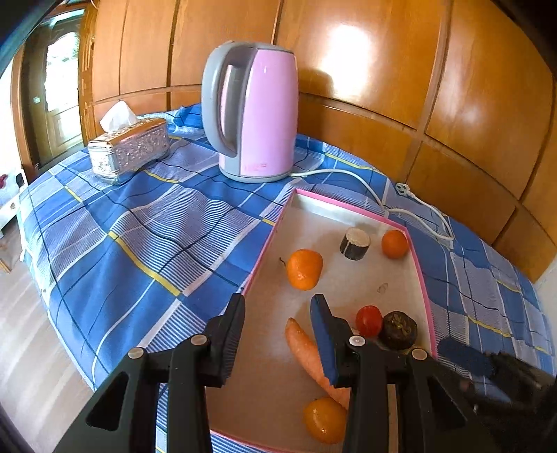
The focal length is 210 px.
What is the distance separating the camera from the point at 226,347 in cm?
7.6

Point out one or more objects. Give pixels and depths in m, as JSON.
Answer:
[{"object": "pink-rimmed white tray", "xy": [348, 279], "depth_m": 0.227}, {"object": "pink kettle", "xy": [257, 112], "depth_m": 0.271}, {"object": "dark round fruit", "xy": [399, 329], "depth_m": 0.163}, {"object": "tomato", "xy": [368, 321], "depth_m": 0.169}, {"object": "yellow-orange fruit", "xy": [326, 420], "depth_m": 0.099}, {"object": "dark cylinder", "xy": [355, 244], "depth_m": 0.235}]

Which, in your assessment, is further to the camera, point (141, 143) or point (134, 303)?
point (141, 143)

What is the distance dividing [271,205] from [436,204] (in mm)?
429

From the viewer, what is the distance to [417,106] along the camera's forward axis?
0.321m

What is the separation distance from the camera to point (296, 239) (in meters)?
0.258

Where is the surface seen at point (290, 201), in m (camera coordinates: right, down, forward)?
(0.018, -0.056, 0.284)

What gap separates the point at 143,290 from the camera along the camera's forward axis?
0.175 metres

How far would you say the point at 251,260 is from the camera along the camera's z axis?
0.227m

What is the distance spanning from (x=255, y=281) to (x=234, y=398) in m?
0.107

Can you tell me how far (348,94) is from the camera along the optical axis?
37.3 cm

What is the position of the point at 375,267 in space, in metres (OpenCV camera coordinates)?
(0.123, 0.031, 0.246)

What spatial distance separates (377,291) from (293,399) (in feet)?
0.491

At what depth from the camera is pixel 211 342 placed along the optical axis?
7.6 centimetres

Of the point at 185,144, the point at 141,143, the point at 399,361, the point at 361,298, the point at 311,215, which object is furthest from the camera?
the point at 185,144

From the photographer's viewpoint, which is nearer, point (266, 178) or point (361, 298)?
point (361, 298)

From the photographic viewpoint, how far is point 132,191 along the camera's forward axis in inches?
11.80

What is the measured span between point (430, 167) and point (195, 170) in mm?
517
